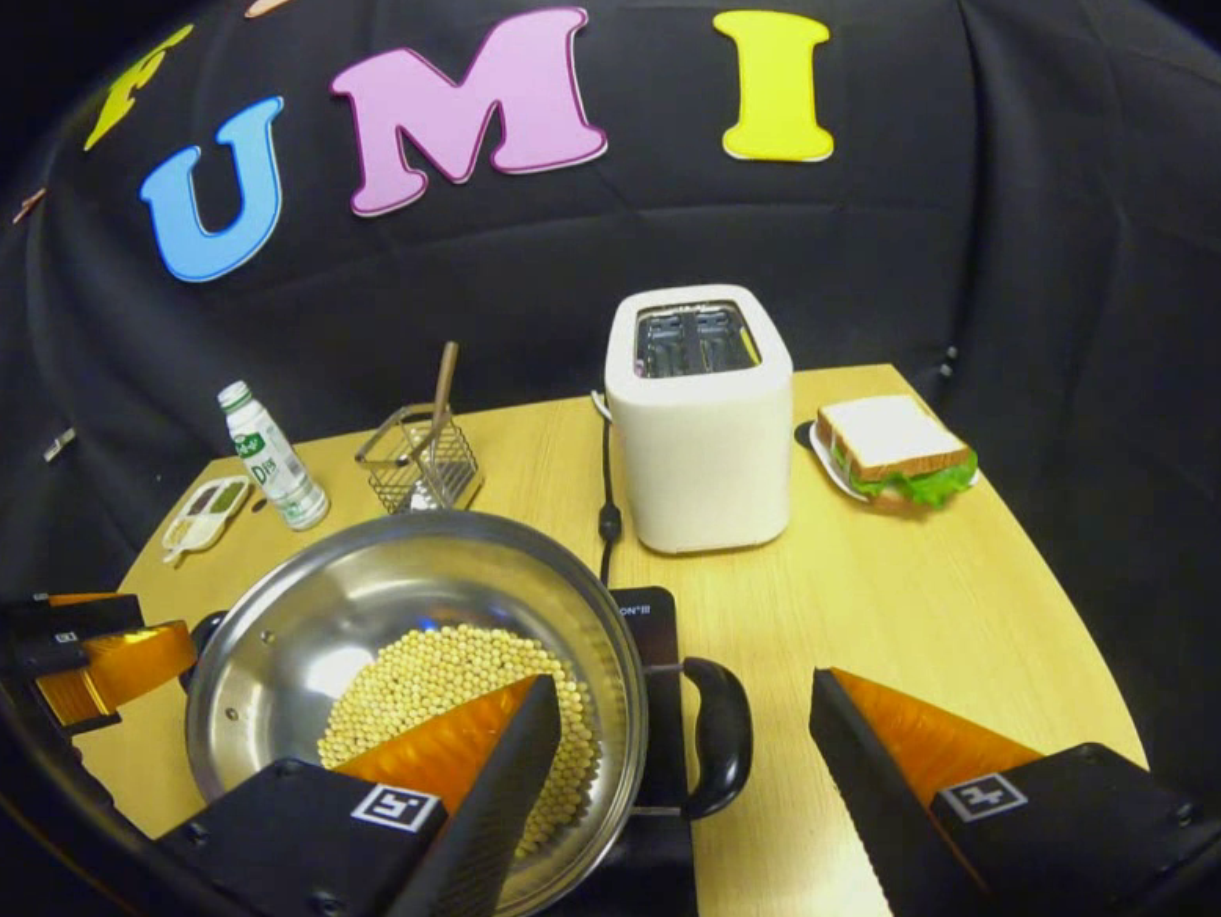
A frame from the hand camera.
**Sweeping the toaster farther from the bottle seen at [275, 465]: fingers go on which side of the toaster, left or right, in the camera view?**
left

**If someone pokes the left side of the bottle seen at [275, 465] from the camera's perspective, does it slide closer or farther with respect to the toaster?**
closer

